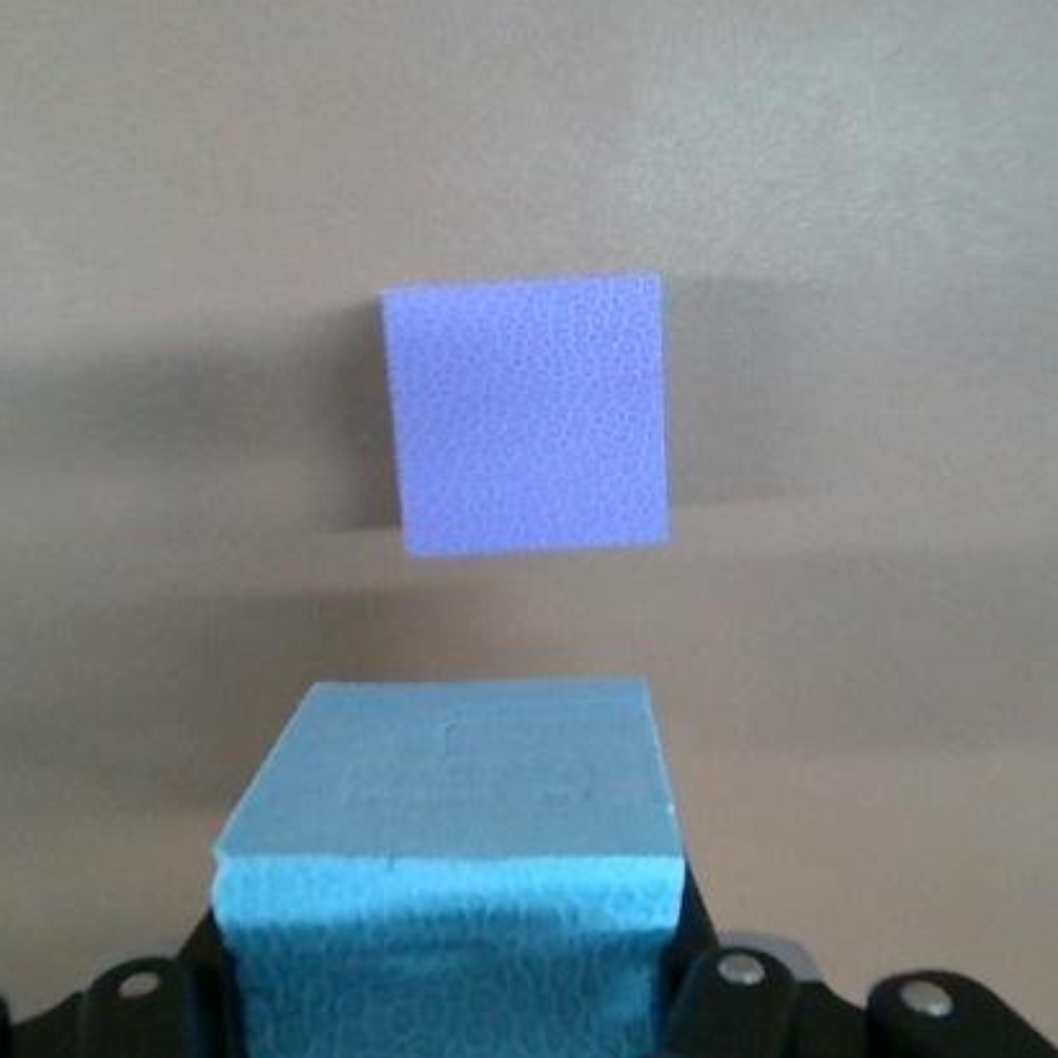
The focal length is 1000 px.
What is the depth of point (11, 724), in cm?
28.8
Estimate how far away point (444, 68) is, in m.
0.25
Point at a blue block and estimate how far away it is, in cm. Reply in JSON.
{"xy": [449, 894], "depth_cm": 12.3}
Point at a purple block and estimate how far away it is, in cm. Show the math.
Pixel: (531, 418)
Endpoints: (393, 423), (665, 408)
Apparent size = √((665 - 393)² + (423 - 408)²) = 272 px
True size ≈ 5.7 cm
Distance = focal length × true size / apparent size = 1000 × 5.7 / 272 = 21.0 cm
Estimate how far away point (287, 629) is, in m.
0.28
